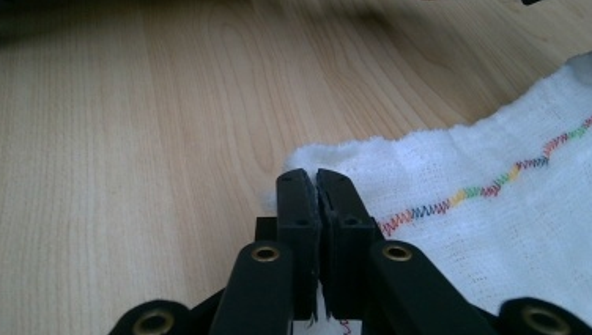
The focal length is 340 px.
How far are pixel column 451, row 202 and pixel column 496, row 11 from each other? I need it in cm. Tell me briefly.
My estimate is 19.0 centimeters.

Quick one: depth of pixel column 496, row 11? I need it in cm. Tell me briefly.
Roughly 26.4 centimeters from the viewpoint.

Report the depth value at pixel column 414, row 269. I need it in cm. Tell me briefly.
6.6 centimeters, roughly.

Next: pixel column 451, row 202 or pixel column 586, row 73, which is closer to the camera? Tell me briefly.
Pixel column 451, row 202, I think.

What's the camera depth reading for pixel column 3, row 65? I need it in cm. Tell me briefly.
15.9 centimeters from the camera.

